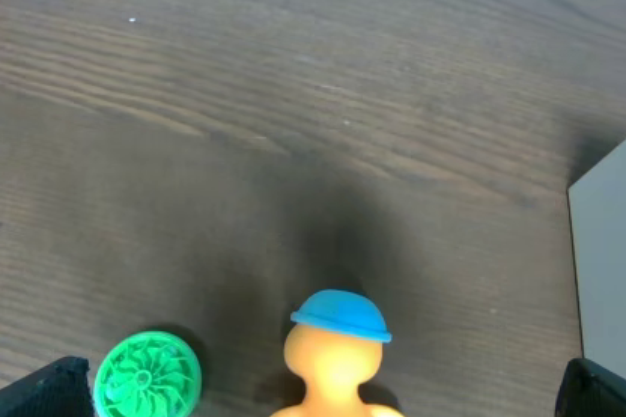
Is the blue cap to your left, gripper-wise?
no
How far must I push the gripper forward so the fingertips line up with the blue cap (millimetres)?
about 132 millimetres
